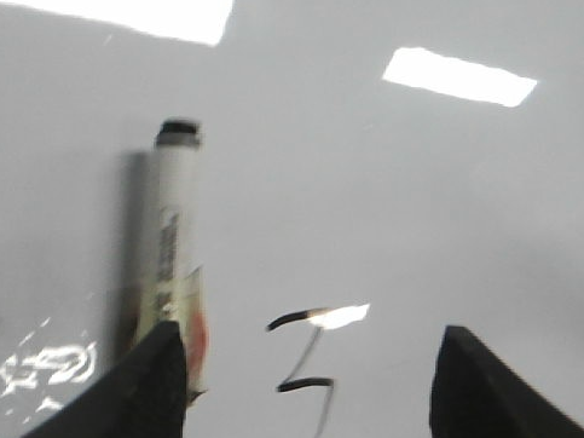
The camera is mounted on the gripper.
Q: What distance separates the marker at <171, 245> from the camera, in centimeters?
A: Maybe 19.5 centimeters.
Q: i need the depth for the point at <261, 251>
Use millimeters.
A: I'd say 240 millimeters.
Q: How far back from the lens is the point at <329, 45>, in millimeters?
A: Roughly 259 millimeters from the viewpoint.
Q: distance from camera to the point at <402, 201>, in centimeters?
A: The depth is 29.0 centimeters.
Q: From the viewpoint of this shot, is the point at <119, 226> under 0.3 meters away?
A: Yes.
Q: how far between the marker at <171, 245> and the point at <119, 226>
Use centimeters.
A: Around 2.3 centimeters.
